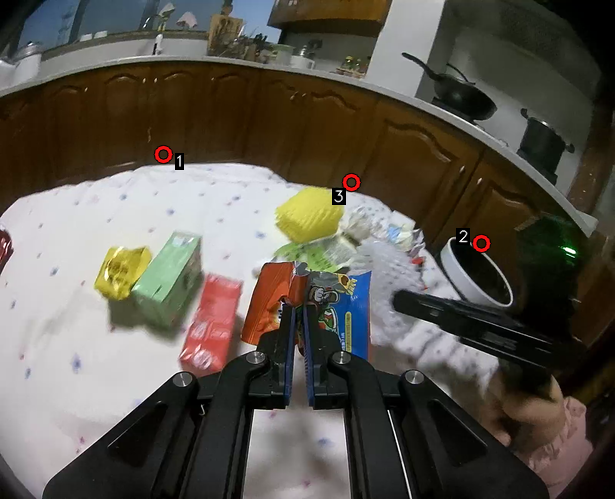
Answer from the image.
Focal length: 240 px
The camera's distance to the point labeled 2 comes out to 626 millimeters.
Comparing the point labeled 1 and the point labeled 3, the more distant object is the point labeled 1.
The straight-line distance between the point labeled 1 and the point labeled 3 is 1132 millimeters.
